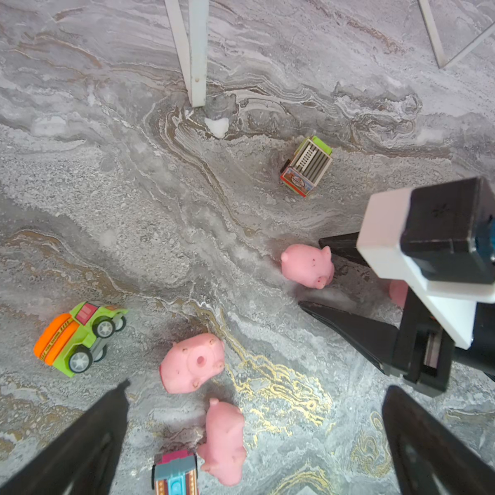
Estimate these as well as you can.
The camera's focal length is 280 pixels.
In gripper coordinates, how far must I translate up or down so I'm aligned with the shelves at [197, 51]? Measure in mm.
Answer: 111 up
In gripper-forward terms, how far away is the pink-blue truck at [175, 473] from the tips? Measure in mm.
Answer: 32
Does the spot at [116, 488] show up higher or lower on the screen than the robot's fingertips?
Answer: lower
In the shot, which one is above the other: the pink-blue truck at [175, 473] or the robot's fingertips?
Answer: the robot's fingertips
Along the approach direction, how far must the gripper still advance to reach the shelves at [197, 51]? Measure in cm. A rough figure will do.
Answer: 15
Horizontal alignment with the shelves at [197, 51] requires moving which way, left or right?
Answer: left
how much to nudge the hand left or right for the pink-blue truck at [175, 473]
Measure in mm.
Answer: 50 to the left
